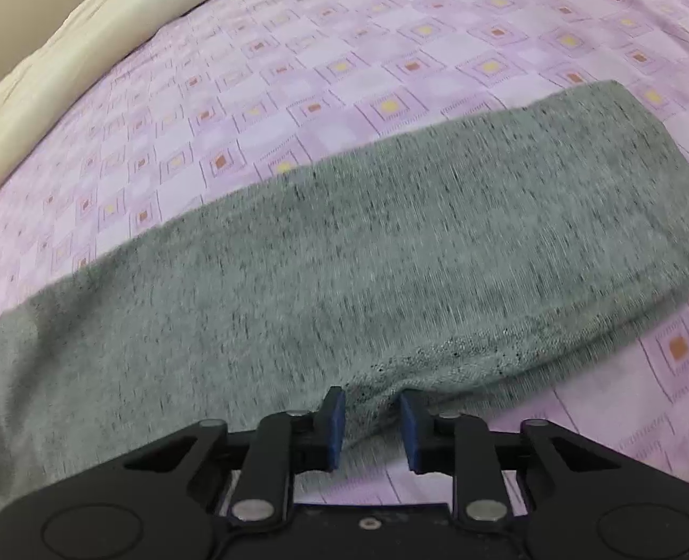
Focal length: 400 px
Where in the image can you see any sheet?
column 362, row 55
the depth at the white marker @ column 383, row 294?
white marker not visible
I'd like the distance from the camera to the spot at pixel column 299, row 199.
21.0cm
